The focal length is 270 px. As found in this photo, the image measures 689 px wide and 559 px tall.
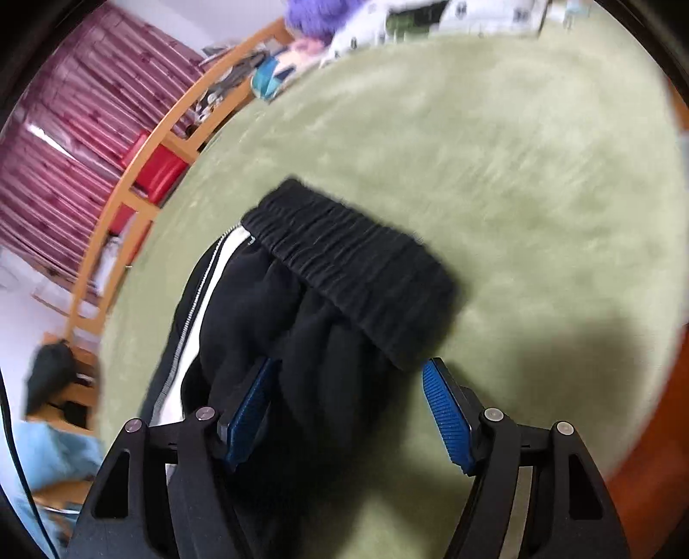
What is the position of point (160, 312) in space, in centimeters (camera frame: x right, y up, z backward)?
(-36.5, -3.6, -41.5)

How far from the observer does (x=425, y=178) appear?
17.9cm

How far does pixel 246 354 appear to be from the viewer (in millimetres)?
119

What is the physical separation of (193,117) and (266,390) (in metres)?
2.022

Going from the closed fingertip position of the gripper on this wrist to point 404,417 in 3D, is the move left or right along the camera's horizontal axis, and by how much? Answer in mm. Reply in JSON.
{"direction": "right", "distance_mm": 26}

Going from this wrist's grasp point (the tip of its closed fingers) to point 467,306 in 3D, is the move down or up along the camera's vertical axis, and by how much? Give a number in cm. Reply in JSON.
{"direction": "up", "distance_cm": 3.0}

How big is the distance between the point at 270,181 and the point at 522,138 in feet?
1.001

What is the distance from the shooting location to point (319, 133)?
31.4 cm

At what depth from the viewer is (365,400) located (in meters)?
0.114

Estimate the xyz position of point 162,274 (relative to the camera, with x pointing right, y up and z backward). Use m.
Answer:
(-0.433, 0.044, -0.501)

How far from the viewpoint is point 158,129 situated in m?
0.656

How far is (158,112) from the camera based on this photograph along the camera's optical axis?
4.461ft

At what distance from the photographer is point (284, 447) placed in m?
0.105

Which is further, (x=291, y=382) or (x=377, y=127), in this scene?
(x=377, y=127)

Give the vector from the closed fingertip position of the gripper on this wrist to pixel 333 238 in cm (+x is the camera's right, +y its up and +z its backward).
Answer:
(-1.0, 6.5, -0.6)

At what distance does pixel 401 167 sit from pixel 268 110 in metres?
0.642

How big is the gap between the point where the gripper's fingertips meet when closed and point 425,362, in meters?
0.037

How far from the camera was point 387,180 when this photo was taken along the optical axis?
20.1 cm

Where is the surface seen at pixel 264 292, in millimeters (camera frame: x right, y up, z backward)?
(-43, 0, -128)

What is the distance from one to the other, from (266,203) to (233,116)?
1016 millimetres

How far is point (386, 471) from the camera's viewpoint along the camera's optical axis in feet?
0.377

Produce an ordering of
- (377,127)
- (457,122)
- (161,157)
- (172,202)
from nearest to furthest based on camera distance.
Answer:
(457,122) < (377,127) < (172,202) < (161,157)

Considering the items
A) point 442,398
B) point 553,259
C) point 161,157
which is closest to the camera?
point 442,398

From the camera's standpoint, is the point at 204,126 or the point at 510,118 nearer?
the point at 510,118

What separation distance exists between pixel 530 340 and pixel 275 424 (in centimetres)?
12.5

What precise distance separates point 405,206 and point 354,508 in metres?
0.196

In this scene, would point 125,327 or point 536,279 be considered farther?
point 125,327
